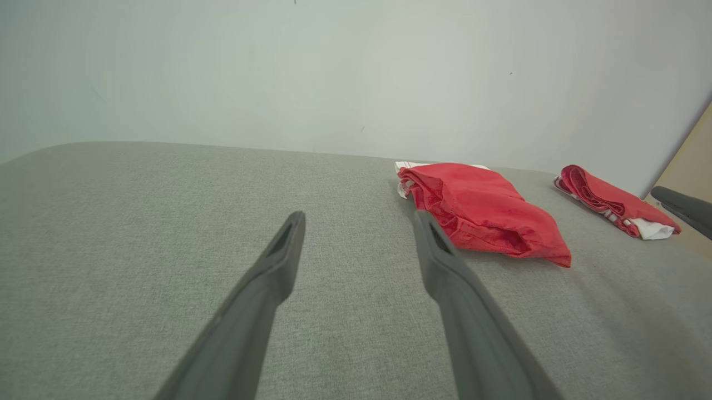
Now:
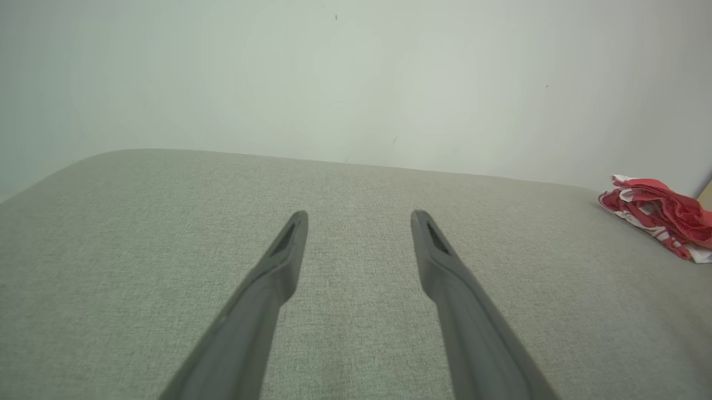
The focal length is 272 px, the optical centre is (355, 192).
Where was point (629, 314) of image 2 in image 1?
[574, 290]
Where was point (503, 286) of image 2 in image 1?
hidden
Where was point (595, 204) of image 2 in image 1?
[552, 187]
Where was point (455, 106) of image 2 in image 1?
[421, 95]
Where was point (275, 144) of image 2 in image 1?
[238, 135]
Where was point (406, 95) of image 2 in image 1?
[371, 84]
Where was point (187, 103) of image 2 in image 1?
[142, 94]
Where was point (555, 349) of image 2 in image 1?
hidden
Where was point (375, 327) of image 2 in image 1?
[313, 311]
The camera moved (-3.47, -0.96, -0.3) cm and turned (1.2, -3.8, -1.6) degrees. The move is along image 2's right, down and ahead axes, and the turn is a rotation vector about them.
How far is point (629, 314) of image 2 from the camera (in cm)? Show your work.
Same point in image 1: (574, 290)
Lens distortion: too large to triangulate
Estimated depth ≈ 25.4 cm
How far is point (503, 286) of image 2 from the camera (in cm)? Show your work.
Same point in image 1: hidden, so can't triangulate
Estimated depth ≈ 25.3 cm
